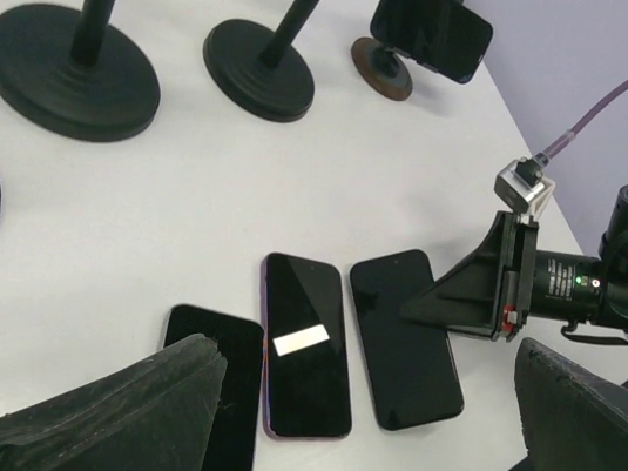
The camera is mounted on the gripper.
Operator: Along the gripper's forward direction, how far do the fingertips have left to the gooseneck stand at (68, 71), in centimeters? Round it.
Robot: 26
Operator: Along the gripper's forward direction, how far do the fingertips have left to the dark phone at (303, 294), in centimeters? Round it.
Robot: 17
Operator: Where's the dark phone at (303, 294) relative to the claw, left or right?
Robot: left
Operator: Need to know: does aligning with the gooseneck stand at (68, 71) require a leftward move of the jaws? True or false?
Robot: True
